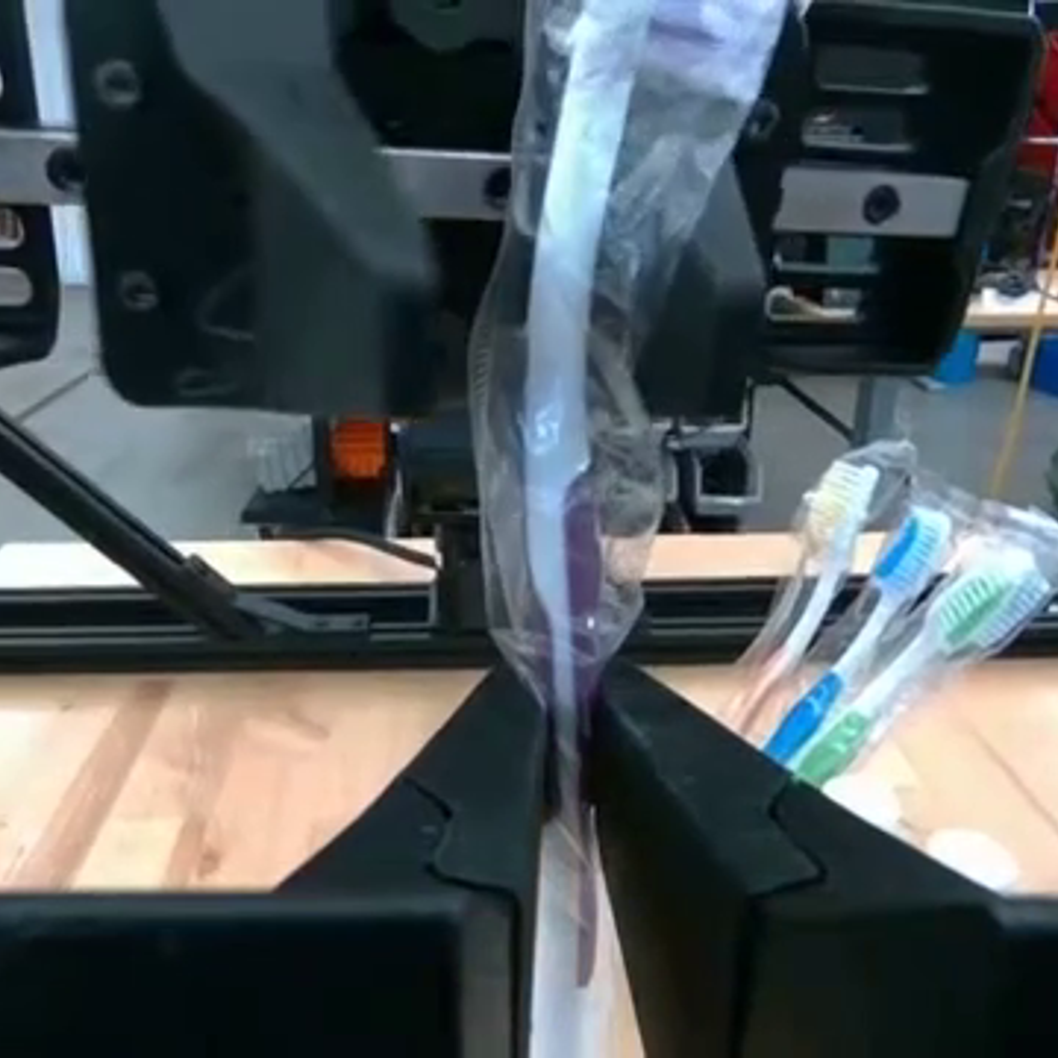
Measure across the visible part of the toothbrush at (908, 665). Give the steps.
Actual size ≈ 8.9 cm
Opposite edges: (804, 750), (1033, 565)
Apparent size = √((1033 − 804)² + (750 − 565)²) = 294 px
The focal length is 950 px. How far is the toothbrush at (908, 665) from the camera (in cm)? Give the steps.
Depth = focal length × actual size ÷ apparent size = 950 × 8.9 ÷ 294 = 28.8 cm
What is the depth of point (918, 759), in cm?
45.5
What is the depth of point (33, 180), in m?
0.129
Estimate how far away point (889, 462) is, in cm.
31.1
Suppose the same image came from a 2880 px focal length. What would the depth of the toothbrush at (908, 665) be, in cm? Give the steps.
Depth = focal length × actual size ÷ apparent size = 2880 × 8.9 ÷ 294 = 87.2 cm
